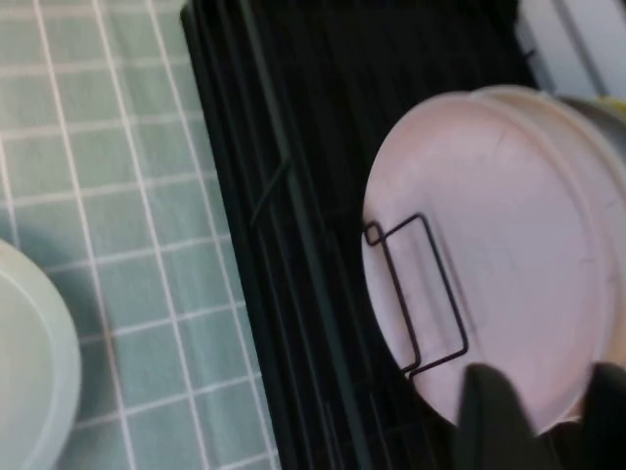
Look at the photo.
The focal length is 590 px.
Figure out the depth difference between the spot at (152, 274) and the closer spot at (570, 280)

about 11.4 cm

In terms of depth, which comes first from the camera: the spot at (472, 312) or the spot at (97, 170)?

the spot at (472, 312)

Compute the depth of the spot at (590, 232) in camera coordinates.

about 27.1 cm

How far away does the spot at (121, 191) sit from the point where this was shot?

about 41.7 cm

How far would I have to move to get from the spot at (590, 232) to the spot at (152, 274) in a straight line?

about 26.9 cm

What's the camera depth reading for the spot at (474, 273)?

about 33.7 cm

